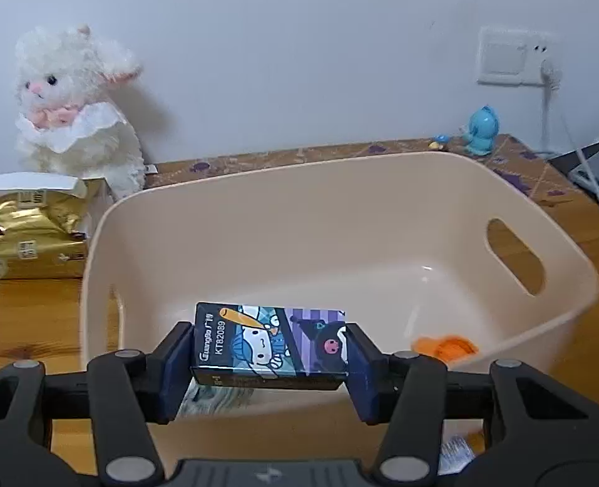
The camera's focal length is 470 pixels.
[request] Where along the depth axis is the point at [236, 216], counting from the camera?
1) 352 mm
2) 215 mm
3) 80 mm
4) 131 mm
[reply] 1) 352 mm
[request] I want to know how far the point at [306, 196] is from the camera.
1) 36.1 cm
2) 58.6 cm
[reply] 1) 36.1 cm
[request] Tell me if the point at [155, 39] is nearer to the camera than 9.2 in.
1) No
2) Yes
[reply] 1) No
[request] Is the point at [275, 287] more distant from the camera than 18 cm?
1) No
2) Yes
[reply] 2) Yes
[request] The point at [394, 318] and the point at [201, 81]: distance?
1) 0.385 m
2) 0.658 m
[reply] 1) 0.385 m
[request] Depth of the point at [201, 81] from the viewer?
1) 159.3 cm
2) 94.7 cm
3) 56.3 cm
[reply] 3) 56.3 cm
